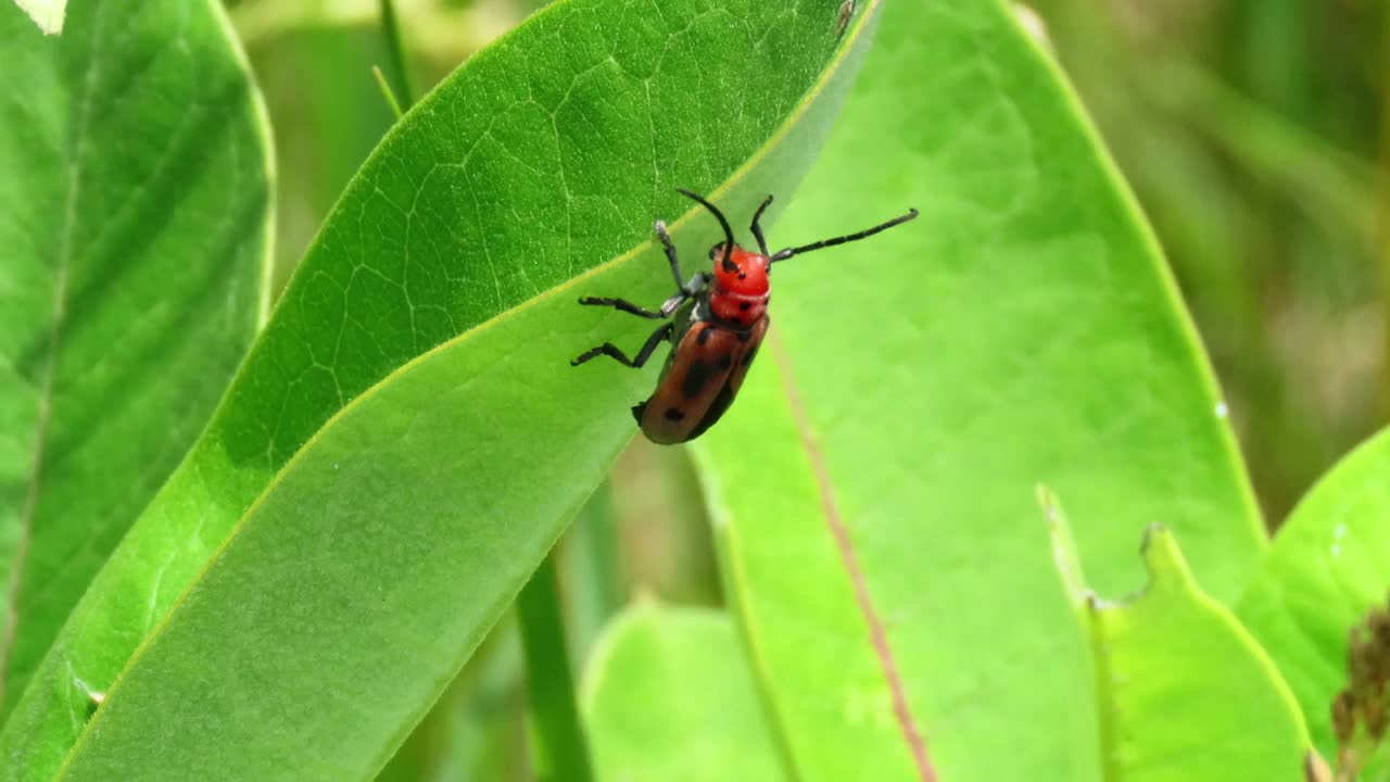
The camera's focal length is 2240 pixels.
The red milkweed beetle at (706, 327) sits 12 cm from the camera.
